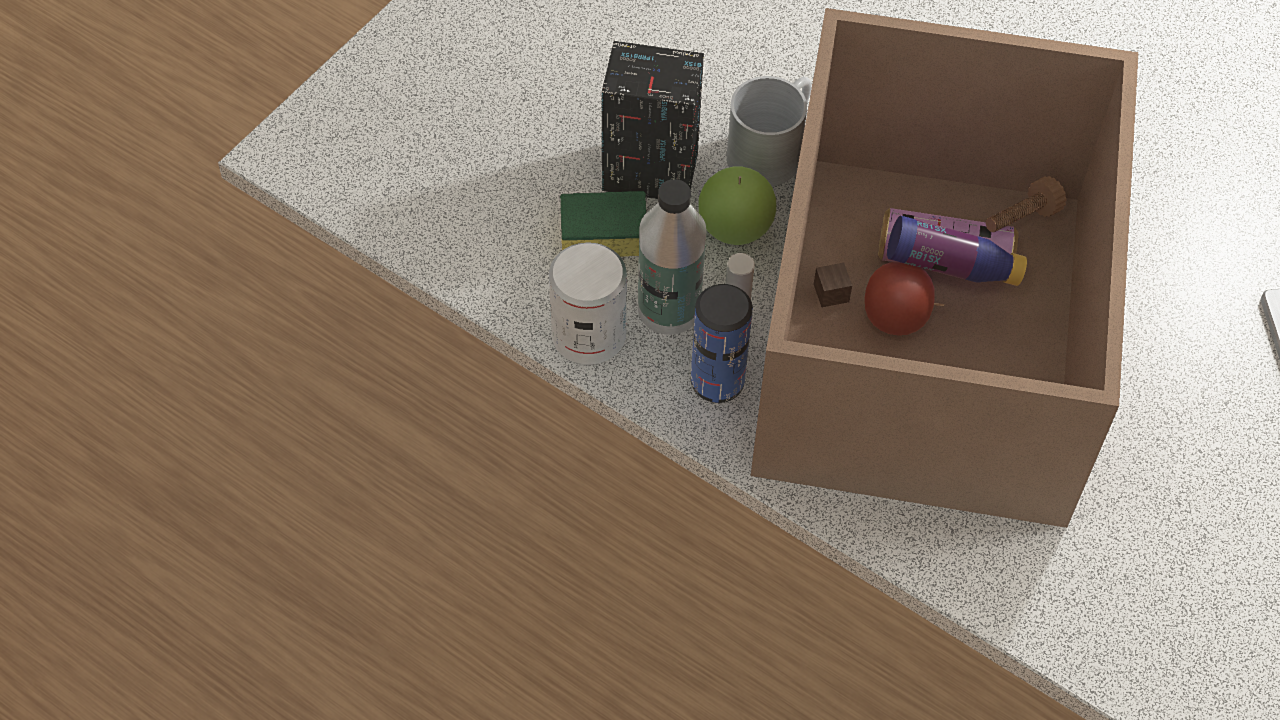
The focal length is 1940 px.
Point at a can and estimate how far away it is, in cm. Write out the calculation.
Pixel: (721, 342)
Opposite edges: (693, 341), (748, 345)
Size in pixels = sqrt((748 - 693)**2 + (345 - 341)**2) = 55 px
Physical size ~ 5.2 cm
Depth = focal length * physical size / size in pixels = 1940 * 5.2 / 55 = 183.4 cm
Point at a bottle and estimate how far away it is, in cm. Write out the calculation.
Pixel: (953, 253)
Opposite edges: (890, 236), (1024, 271)
Size in pixels = sqrt((1024 - 890)**2 + (271 - 236)**2) = 138 px
Physical size ~ 13.6 cm
Depth = focal length * physical size / size in pixels = 1940 * 13.6 / 138 = 191.2 cm
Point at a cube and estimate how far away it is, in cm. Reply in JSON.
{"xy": [832, 284], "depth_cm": 191.9}
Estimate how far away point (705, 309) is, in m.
1.778
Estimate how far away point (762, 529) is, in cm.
260.9
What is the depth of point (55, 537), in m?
2.589
